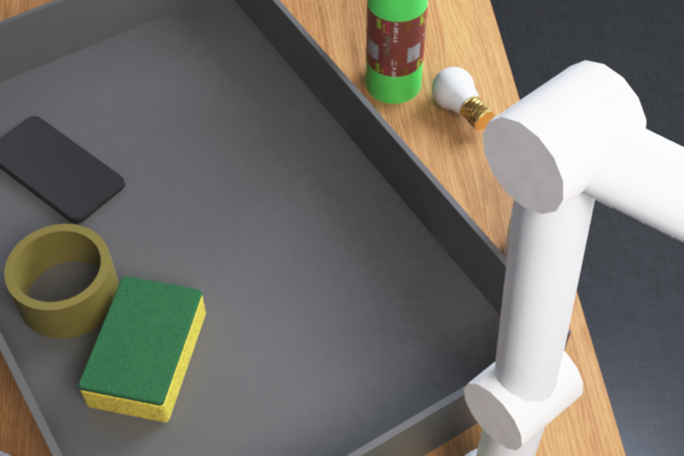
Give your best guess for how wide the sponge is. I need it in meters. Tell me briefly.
I'd estimate 0.080 metres.
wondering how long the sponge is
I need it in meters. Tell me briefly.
I'd guess 0.119 metres.
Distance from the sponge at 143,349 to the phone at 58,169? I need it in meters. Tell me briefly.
That's roughly 0.251 metres.
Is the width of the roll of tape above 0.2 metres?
No
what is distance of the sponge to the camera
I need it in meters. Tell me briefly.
The sponge sits about 0.881 metres away.
